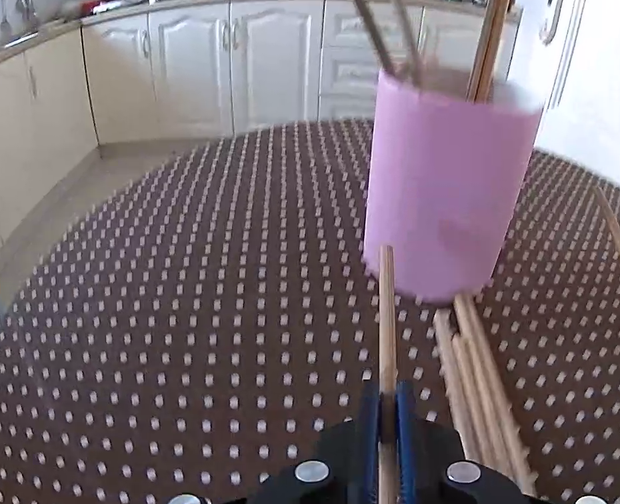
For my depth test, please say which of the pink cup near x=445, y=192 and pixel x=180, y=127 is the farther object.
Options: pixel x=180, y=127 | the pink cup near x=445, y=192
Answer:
pixel x=180, y=127
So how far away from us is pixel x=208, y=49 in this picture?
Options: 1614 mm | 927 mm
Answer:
1614 mm
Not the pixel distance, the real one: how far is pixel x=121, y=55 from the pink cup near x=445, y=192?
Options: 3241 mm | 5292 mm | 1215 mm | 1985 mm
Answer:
1985 mm
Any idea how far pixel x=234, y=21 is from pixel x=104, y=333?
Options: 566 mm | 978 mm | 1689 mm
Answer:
1689 mm
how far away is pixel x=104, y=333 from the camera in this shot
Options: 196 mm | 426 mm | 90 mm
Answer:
196 mm
